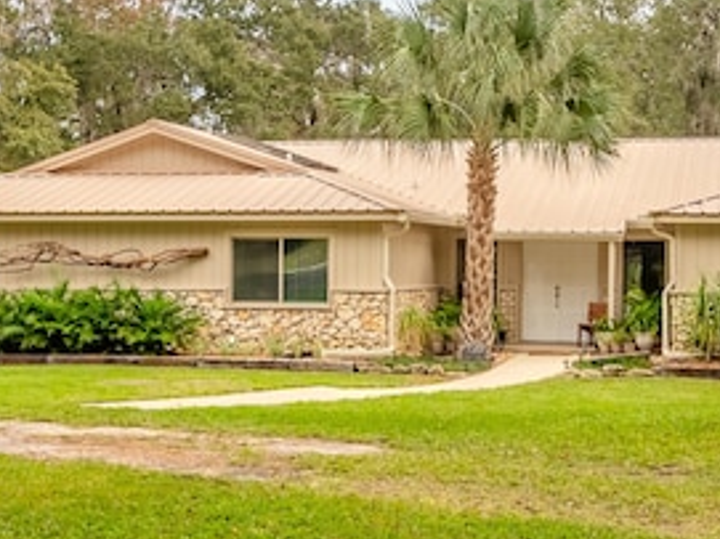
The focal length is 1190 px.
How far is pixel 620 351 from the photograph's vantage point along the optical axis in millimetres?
18419

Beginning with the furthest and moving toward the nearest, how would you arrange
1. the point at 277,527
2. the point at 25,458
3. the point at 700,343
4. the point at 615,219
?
the point at 615,219
the point at 700,343
the point at 25,458
the point at 277,527

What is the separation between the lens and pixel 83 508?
267 inches

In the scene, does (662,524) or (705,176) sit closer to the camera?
(662,524)

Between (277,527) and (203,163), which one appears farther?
(203,163)

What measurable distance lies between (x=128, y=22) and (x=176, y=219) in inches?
738

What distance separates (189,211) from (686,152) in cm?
990

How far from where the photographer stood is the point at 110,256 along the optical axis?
18.9 metres

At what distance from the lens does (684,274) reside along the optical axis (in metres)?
16.7

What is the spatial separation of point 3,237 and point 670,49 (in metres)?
18.7

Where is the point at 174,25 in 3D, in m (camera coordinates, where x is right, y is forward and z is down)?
(-5.22, 34.98, -6.98)

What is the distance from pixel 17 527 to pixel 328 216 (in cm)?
1141

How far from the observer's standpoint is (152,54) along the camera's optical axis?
33.1 metres

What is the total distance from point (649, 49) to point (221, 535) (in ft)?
89.9

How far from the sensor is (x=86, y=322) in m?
18.1

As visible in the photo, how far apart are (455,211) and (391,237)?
3096mm

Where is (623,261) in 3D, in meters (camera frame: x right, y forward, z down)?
(4.48, 19.94, -0.13)

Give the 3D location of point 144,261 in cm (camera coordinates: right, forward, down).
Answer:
(-321, 1869, -12)

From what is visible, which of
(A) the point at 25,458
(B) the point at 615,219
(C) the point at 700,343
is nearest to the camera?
(A) the point at 25,458

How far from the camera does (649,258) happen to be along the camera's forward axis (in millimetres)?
20091

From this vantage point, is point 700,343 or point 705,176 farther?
point 705,176

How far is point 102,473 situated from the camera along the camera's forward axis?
7872 mm

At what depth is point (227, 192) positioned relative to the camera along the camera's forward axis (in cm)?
1903
